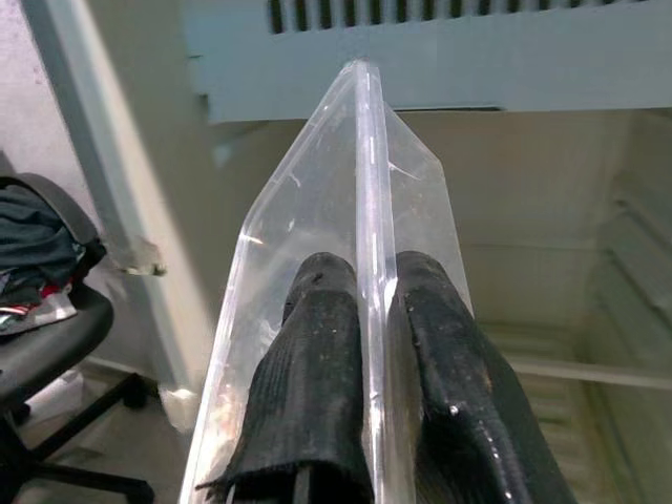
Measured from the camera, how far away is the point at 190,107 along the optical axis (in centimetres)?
28.8

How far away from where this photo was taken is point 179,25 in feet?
0.876

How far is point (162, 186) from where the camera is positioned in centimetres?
26.8

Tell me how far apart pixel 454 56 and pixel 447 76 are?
1.1 centimetres

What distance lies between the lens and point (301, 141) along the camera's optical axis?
16.9 cm

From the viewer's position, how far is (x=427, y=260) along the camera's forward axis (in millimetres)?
84

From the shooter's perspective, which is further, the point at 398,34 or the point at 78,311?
the point at 78,311

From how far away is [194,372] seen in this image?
1.033ft

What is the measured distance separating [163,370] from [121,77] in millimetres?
197

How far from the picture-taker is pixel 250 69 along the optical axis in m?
0.272

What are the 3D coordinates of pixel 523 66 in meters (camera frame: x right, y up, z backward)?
(0.107, 0.100, -0.232)

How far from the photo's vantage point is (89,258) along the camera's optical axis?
83.4cm

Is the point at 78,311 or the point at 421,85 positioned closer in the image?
the point at 421,85

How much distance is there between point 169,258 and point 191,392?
0.358ft

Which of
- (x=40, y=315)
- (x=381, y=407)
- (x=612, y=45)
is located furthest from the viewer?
(x=40, y=315)

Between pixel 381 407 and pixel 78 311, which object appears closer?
pixel 381 407

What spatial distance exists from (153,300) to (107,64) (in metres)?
0.143

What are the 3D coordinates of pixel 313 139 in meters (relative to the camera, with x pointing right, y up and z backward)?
(-0.008, 0.041, -0.162)

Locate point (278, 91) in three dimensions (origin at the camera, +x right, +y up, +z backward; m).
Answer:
(-0.035, 0.101, -0.274)

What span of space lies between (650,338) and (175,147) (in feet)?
1.496

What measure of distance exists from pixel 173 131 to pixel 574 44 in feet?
0.795

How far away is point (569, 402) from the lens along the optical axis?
1.550 ft

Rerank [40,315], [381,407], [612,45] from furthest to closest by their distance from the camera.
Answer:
[40,315] → [612,45] → [381,407]
